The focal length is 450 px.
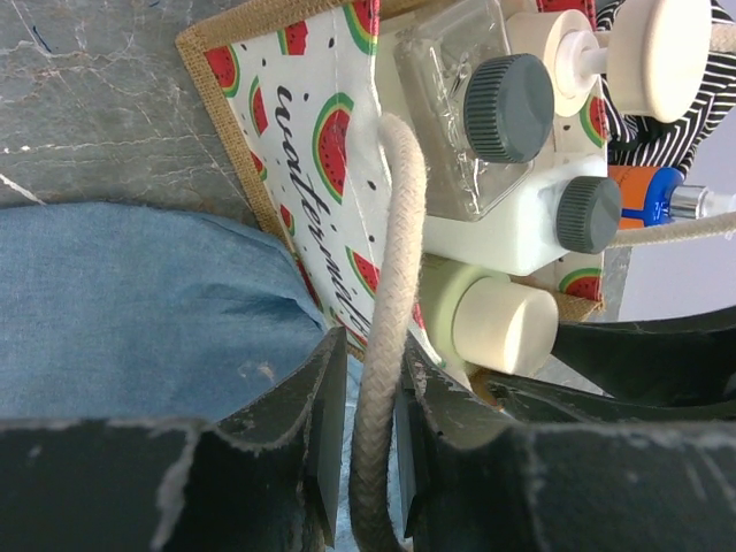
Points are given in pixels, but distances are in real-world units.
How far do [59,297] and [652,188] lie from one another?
0.408 m

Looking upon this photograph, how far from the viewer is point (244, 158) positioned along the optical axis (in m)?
0.266

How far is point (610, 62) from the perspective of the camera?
0.155 metres

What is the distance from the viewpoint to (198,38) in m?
0.231

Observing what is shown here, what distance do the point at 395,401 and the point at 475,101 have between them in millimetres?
100

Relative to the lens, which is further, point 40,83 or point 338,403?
point 40,83

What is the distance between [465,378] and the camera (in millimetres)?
235

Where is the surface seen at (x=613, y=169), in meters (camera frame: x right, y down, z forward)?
(0.208, -0.092, 0.387)

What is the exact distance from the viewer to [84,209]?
0.213m

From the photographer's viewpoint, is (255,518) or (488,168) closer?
(255,518)

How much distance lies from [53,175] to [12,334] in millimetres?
78

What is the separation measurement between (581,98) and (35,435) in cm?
21.6

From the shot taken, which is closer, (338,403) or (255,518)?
(255,518)

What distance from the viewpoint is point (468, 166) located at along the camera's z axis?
0.531 feet

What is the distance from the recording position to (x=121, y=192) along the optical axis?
23.5cm

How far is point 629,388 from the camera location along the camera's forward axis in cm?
22.9

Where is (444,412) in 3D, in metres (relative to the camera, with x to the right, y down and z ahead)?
(0.012, 0.024, 0.079)

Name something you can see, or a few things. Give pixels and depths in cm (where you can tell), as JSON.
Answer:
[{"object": "clear square bottle", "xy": [454, 81]}, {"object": "orange blue bottle", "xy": [634, 196], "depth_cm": 36.2}, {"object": "pump bottle", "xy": [656, 52], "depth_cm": 14.4}]
